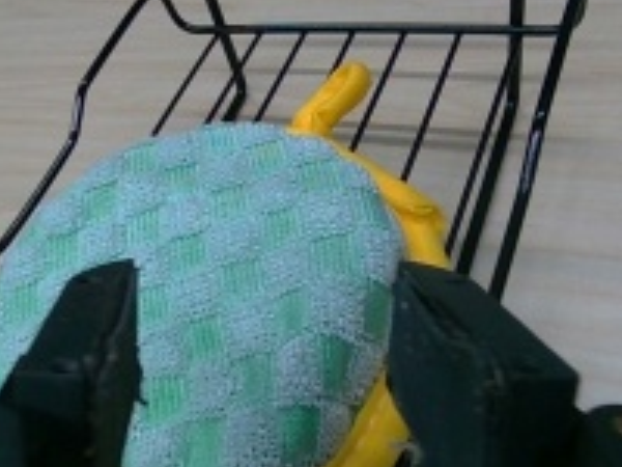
How do the spot at pixel (x=38, y=147) and the spot at pixel (x=160, y=316) compare, which is closer to the camera? Use a full sentence.
Comparing how far the spot at pixel (x=38, y=147) and the spot at pixel (x=160, y=316) are from the camera, the nearer is the spot at pixel (x=160, y=316).
The spot at pixel (x=82, y=4): how much farther than the spot at pixel (x=601, y=66)? [m] Use a full sentence.
The front-to-back separation from the spot at pixel (x=601, y=66) back to the spot at pixel (x=82, y=4) is 0.118 meters.
Estimate how far from the lens the spot at pixel (x=561, y=452) is. [m] Use a full sentence.
From the lens, the spot at pixel (x=561, y=452) is about 0.074 meters away.
